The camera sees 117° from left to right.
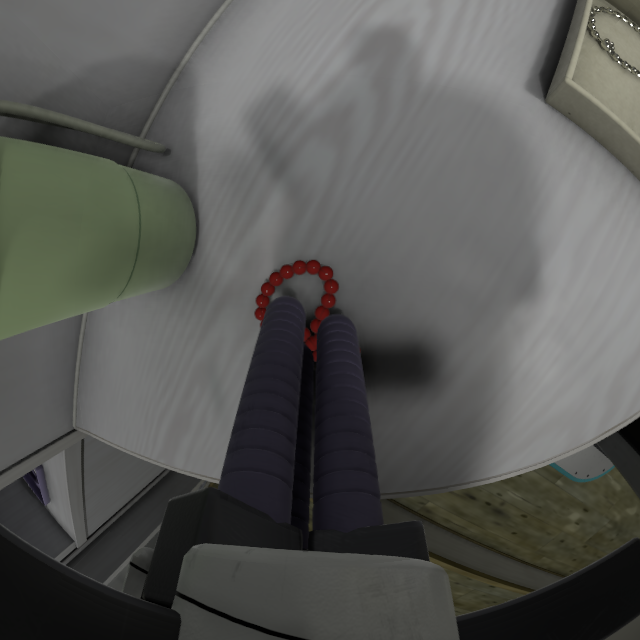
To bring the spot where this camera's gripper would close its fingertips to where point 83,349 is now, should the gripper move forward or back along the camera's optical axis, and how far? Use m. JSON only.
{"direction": "forward", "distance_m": 0.061}

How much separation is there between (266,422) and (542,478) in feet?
4.199

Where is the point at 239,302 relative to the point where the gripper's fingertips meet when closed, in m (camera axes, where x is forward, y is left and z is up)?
(0.013, 0.035, 0.012)

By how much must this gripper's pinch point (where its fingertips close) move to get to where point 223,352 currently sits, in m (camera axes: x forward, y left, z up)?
(0.022, 0.046, -0.015)

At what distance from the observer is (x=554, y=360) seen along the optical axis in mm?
119

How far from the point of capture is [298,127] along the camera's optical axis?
128 mm

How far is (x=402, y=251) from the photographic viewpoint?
12.9cm

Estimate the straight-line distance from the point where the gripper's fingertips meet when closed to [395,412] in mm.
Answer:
60

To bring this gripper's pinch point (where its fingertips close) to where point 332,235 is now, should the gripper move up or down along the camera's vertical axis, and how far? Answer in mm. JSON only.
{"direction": "up", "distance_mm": 40}

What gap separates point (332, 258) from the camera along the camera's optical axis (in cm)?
13.7

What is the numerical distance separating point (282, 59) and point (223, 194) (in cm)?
8.0

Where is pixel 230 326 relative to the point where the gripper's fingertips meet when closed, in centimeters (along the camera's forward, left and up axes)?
(1.7, 4.1, 0.0)

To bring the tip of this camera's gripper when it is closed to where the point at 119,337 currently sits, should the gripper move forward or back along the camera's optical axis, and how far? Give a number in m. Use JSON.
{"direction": "forward", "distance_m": 0.044}

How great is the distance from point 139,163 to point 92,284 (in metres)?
0.107

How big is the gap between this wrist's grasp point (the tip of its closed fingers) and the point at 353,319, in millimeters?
21

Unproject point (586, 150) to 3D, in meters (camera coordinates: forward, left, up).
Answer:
(0.093, -0.125, 0.080)

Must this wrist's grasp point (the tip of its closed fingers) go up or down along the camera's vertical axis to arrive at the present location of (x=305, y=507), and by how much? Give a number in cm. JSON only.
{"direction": "down", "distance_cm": 4.9}

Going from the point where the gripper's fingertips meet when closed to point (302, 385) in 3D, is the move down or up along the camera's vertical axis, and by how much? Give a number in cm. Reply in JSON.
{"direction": "down", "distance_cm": 2.2}

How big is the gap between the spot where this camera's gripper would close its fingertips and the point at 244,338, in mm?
37

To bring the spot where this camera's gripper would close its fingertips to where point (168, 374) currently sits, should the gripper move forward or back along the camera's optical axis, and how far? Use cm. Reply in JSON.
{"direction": "forward", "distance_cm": 3.7}
